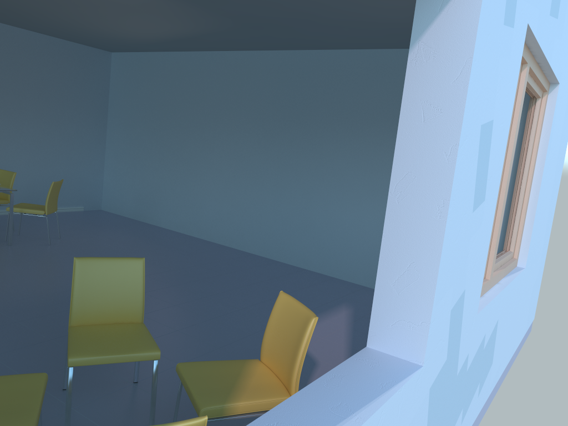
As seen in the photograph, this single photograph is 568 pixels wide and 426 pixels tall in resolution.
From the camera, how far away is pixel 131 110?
24.5 ft

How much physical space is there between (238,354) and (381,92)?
128 inches

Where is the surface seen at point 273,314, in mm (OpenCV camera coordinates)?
(-49, 463, 2239)

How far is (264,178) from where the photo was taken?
19.5 ft

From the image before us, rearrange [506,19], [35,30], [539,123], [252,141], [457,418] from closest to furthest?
[506,19] → [457,418] → [539,123] → [252,141] → [35,30]

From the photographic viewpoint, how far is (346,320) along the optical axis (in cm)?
406

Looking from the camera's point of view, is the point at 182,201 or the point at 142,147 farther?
the point at 142,147

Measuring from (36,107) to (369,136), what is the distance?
470 cm

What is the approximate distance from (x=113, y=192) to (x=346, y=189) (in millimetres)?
4186

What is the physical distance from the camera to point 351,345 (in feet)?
11.6

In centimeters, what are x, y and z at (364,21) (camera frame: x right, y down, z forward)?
(69, -166, 426)

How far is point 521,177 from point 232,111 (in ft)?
12.7

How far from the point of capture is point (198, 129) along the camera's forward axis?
6.61 m

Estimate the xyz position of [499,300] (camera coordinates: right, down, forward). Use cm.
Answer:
(118, 48, 269)

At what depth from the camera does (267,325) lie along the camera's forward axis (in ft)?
7.39

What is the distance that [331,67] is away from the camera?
556cm

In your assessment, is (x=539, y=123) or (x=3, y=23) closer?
(x=539, y=123)

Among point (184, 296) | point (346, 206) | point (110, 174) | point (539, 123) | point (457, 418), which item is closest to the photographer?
point (457, 418)

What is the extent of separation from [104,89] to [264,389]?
6.86m

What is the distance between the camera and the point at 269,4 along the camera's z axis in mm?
4074

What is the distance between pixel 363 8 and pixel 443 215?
2.85 metres

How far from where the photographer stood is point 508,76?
6.24ft

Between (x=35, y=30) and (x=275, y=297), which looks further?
(x=35, y=30)
